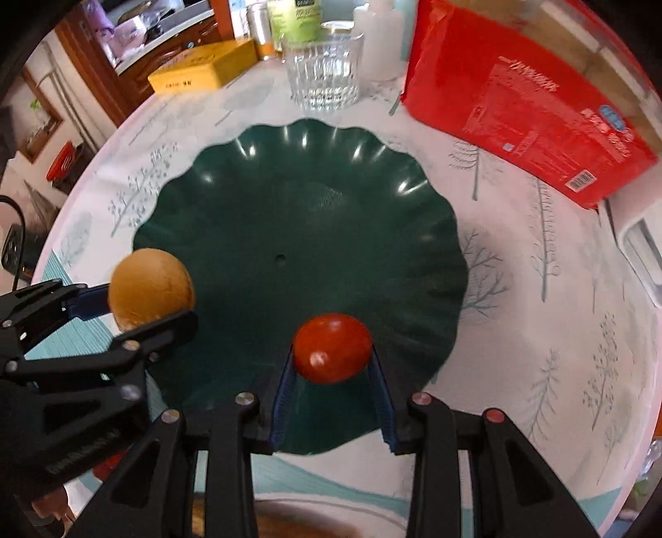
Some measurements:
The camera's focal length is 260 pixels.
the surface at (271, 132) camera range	7.1 inches
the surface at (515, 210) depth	7.3 inches
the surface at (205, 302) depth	6.3 inches
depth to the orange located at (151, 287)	4.1 inches
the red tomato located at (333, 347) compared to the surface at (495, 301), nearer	the red tomato located at (333, 347)
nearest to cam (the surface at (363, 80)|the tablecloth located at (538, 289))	the tablecloth located at (538, 289)
